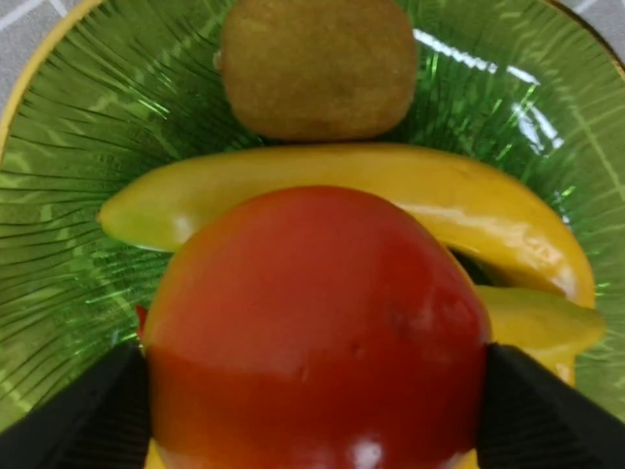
Input: How far into the scene is point (61, 288), counting from the camera? In cm, please. Tell me briefly.
Output: Seen from the camera, point (61, 288) lies at a depth of 19.4 centimeters.
Input: How far into the scene is point (361, 344), counting from the camera? In cm, please. Tell me briefly.
Output: Seen from the camera, point (361, 344) lies at a depth of 9.4 centimeters.
Input: How far into the scene is the plate at (47, 260), counting from the camera? In cm, please. Tell me briefly.
Output: Seen from the camera, the plate at (47, 260) lies at a depth of 19.2 centimeters.
Input: How far into the scene is the fruit at (316, 326), counting from the camera? In cm, please. Tell me briefly.
Output: Seen from the camera, the fruit at (316, 326) lies at a depth of 9.5 centimeters.
Input: How far into the scene is point (364, 353), counting from the camera? In cm, please. Tell me briefly.
Output: Seen from the camera, point (364, 353) lies at a depth of 9.4 centimeters.
Input: How far into the scene is point (452, 354), counting from the camera? In cm, please. Tell me briefly.
Output: Seen from the camera, point (452, 354) lies at a depth of 10.1 centimeters.
Input: How far does the camera sit from point (622, 119)? In cm, please. Tell me briefly.
Output: The camera is separated from point (622, 119) by 22.1 centimeters.
